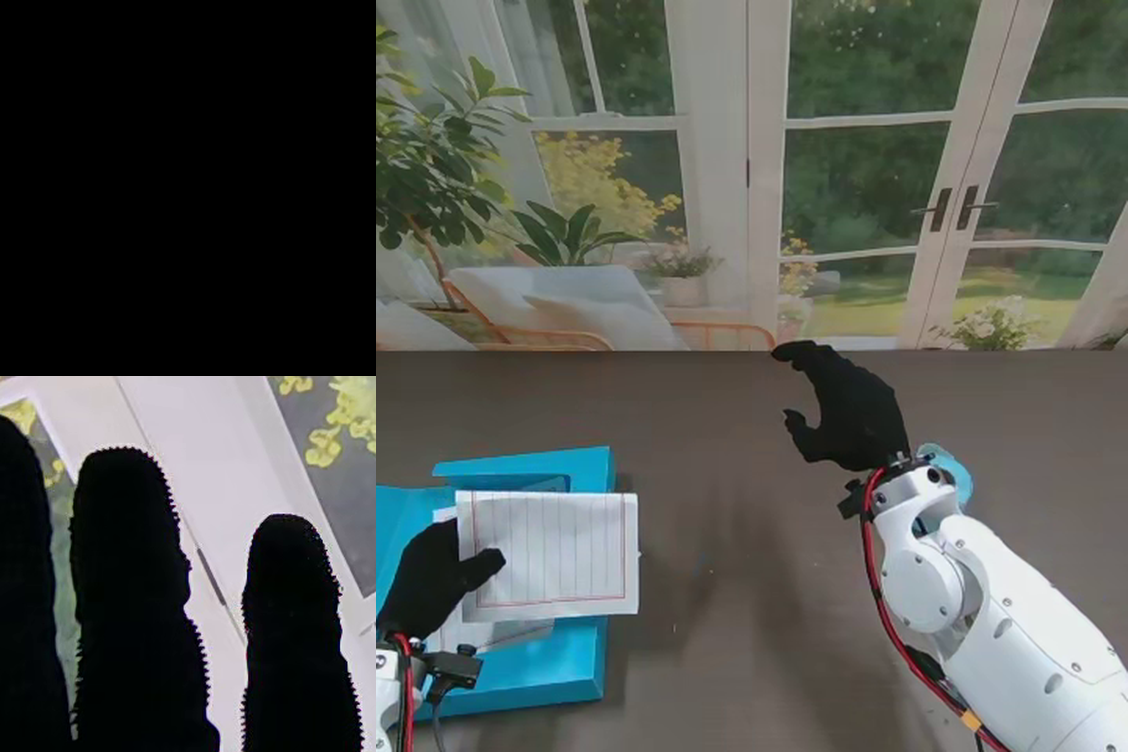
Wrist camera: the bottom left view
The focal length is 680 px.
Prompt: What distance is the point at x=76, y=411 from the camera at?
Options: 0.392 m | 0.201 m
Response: 0.392 m

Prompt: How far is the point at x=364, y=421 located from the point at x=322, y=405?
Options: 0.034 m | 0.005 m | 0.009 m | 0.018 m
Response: 0.034 m

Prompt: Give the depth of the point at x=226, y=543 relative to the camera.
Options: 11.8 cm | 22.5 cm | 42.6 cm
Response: 42.6 cm

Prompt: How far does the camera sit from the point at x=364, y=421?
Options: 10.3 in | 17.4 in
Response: 17.4 in

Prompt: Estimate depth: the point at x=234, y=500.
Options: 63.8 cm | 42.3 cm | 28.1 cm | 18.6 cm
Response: 42.3 cm

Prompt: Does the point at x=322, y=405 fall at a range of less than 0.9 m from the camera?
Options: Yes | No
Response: Yes

